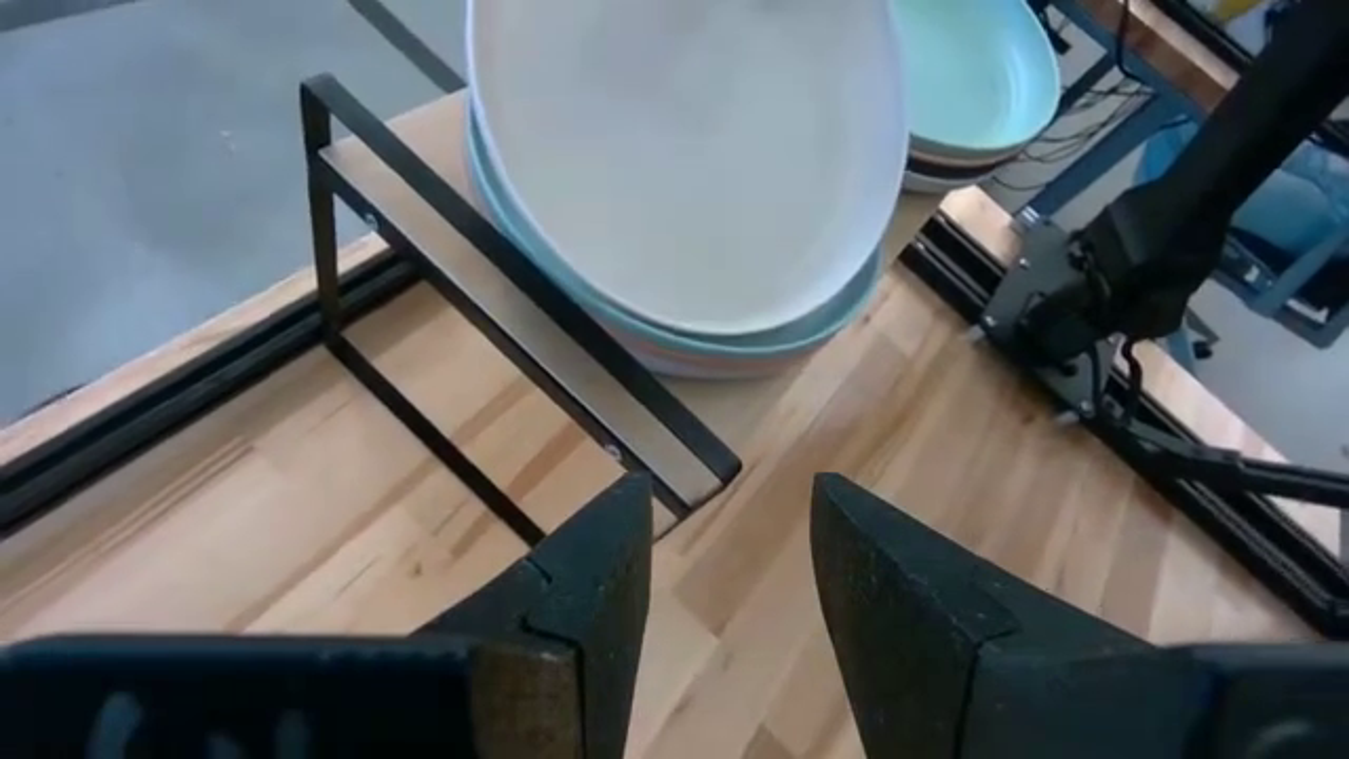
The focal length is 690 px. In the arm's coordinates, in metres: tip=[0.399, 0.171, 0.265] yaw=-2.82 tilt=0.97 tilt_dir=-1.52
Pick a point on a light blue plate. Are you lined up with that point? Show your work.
Light blue plate: at (812, 340)
Going straight down, the gripper lands at: (495, 716)
Offset right in the picture ~ 0.084 m
Offset up in the picture ~ 0.122 m
Picture right, in the arm's axes = (cos(yaw), sin(yaw)) = (cos(-2.82), sin(-2.82)) = (-0.949, -0.316)
Picture up, in the arm's axes = (-sin(yaw), cos(yaw)) = (0.316, -0.949)
Move = offset right * picture right + offset up * picture up = 0.084 * (-0.949, -0.316) + 0.122 * (0.316, -0.949) = (-0.041, -0.142) m
Goal = tip + move = (0.399, 0.171) + (-0.041, -0.142) = (0.358, 0.029) m
Distance to move = sqrt((-0.041)**2 + (-0.142)**2) = 0.148 m
Lined up (within 0.02 m)? 0.148 >= 0.02, so no
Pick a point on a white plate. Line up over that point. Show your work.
White plate: at (675, 157)
Going straight down, the gripper lands at: (495, 716)
Offset right in the picture ~ 0.020 m
Offset up in the picture ~ 0.194 m
Picture right, in the arm's axes = (cos(yaw), sin(yaw)) = (cos(-2.82), sin(-2.82)) = (-0.949, -0.316)
Picture up, in the arm's axes = (-sin(yaw), cos(yaw)) = (0.316, -0.949)
Move = offset right * picture right + offset up * picture up = 0.020 * (-0.949, -0.316) + 0.194 * (0.316, -0.949) = (0.042, -0.190) m
Goal = tip + move = (0.399, 0.171) + (0.042, -0.190) = (0.441, -0.019) m
Distance to move = sqrt(0.042**2 + (-0.190)**2) = 0.195 m
Lined up before the move (within 0.02 m)? 0.195 >= 0.02, so no
